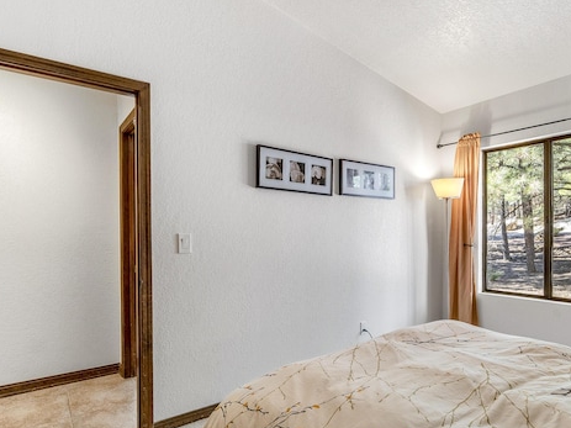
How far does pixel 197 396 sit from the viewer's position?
8.33 feet

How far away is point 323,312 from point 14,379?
7.79 feet

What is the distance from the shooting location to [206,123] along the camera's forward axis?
2634 millimetres

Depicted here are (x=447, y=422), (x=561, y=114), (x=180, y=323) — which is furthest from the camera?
(x=561, y=114)

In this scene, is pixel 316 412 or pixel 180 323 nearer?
pixel 316 412

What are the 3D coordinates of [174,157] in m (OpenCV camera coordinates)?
(-0.67, -0.34, 2.49)

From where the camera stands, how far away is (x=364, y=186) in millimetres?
3473

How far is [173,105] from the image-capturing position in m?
2.51

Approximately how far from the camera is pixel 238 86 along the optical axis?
2787mm

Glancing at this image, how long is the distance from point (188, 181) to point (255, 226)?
0.57 metres

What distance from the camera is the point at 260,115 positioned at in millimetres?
2887

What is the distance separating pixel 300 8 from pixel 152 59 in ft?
3.76

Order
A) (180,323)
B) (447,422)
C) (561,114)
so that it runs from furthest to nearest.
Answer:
(561,114), (180,323), (447,422)

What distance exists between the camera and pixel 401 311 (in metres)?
3.72

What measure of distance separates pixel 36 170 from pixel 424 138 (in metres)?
3.44

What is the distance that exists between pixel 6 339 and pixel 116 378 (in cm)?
86

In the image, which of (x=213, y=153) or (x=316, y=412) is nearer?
(x=316, y=412)

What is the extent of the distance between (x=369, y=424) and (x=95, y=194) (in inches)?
126

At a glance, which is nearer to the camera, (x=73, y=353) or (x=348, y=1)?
(x=348, y=1)

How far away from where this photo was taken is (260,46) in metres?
2.91

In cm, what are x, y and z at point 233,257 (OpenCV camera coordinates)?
(-34, 29, 272)

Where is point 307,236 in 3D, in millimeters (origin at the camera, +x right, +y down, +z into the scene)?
(173, 173, 3108)

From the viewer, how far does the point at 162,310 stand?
7.94ft
